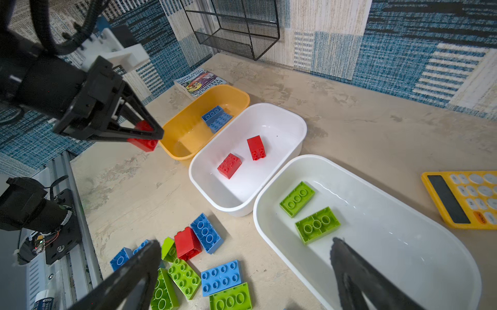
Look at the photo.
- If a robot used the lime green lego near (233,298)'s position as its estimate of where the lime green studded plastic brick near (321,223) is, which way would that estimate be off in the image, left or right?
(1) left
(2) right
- (1)
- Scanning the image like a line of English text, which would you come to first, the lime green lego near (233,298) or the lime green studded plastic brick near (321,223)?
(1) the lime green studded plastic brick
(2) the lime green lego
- (2)
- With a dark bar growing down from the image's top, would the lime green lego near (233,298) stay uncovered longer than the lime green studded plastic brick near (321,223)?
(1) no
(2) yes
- (2)
